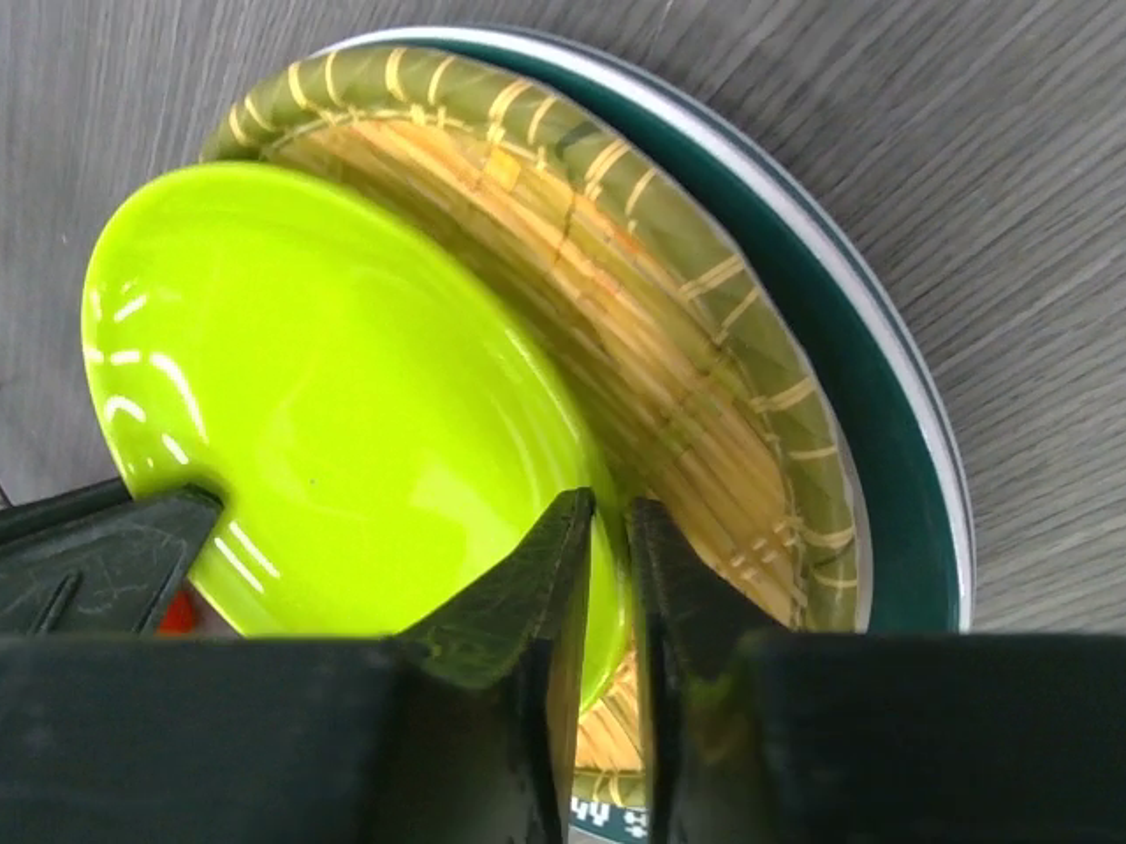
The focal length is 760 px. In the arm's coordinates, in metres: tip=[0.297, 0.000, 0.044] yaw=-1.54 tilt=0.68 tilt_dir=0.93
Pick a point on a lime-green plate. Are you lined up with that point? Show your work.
Lime-green plate: pixel (324, 382)
Where the gripper would land if it went straight down: (606, 510)
Offset right in the picture ≈ -0.073 m
Offset up in the picture ≈ 0.012 m
Picture right, in the arm's axes = (cos(yaw), sin(yaw)) = (cos(-1.54), sin(-1.54)) = (0.031, -1.000)
Picture up, in the arm's axes = (-sin(yaw), cos(yaw)) = (1.000, 0.031)
Move = offset right · picture right + offset up · picture up = -0.073 · (0.031, -1.000) + 0.012 · (1.000, 0.031) = (0.010, 0.073) m
Target = tip + move = (0.297, 0.000) + (0.010, 0.073) = (0.307, 0.073) m
Length of the move = √(0.010² + 0.073²) = 0.074 m
Lined up (within 0.02 m)? 0.074 ≥ 0.02, so no
